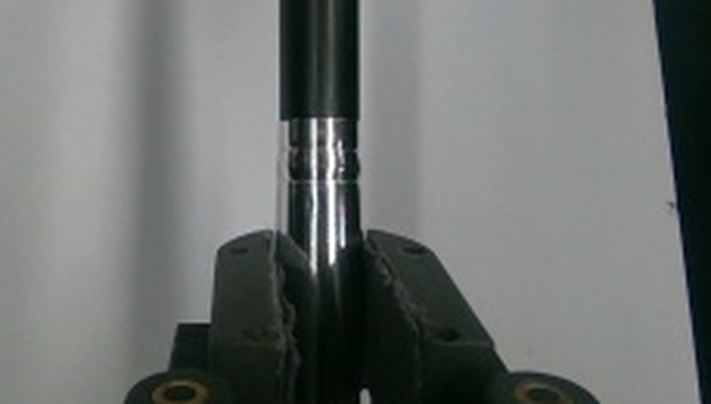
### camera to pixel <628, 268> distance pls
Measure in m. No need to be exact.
0.19

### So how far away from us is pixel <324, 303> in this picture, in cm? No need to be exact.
9

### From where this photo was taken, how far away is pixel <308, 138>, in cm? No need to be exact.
9

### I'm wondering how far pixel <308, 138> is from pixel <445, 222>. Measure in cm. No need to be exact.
10

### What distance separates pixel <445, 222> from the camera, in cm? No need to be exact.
18

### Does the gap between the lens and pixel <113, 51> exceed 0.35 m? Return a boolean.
false

